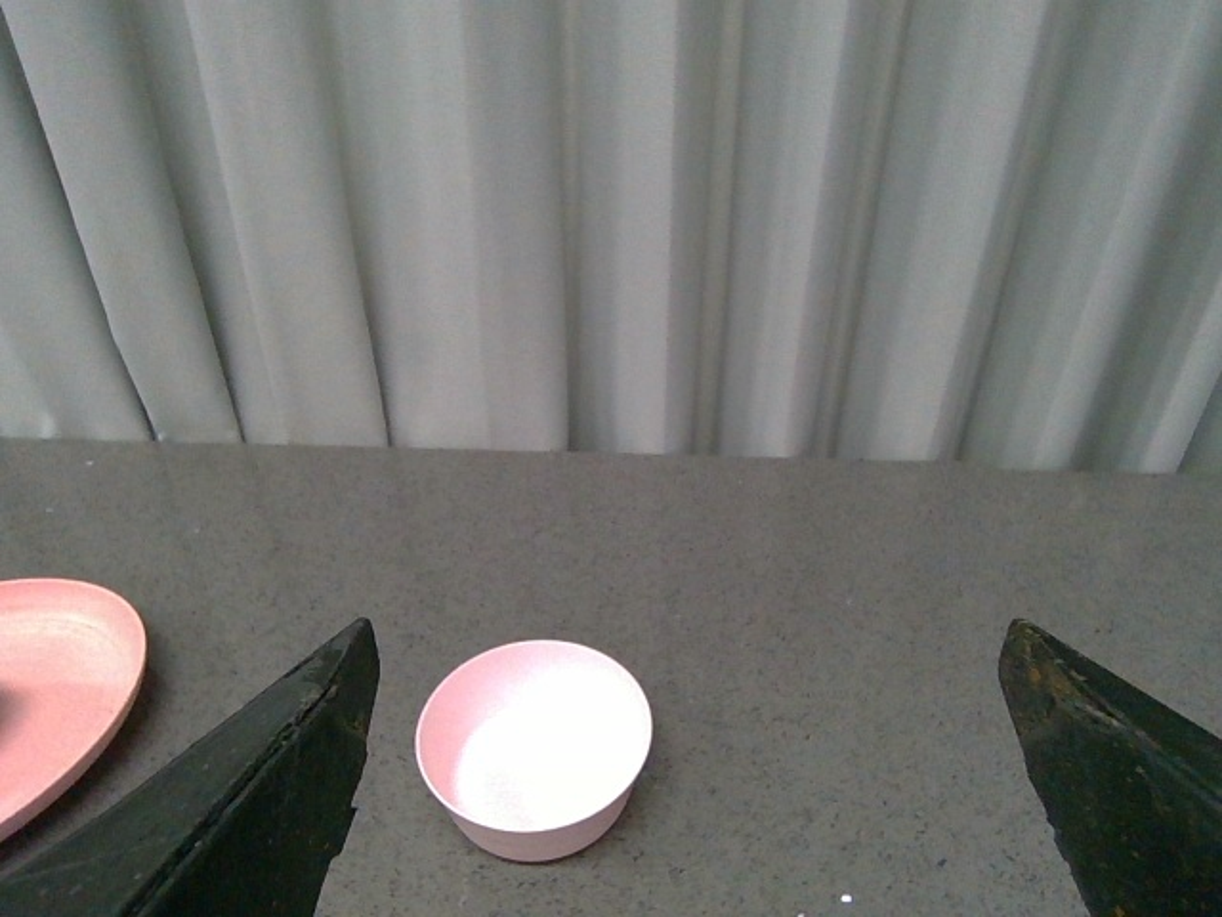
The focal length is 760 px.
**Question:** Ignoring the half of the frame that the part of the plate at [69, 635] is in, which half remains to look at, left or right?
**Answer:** Right.

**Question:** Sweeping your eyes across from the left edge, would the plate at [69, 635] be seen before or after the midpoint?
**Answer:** Before.

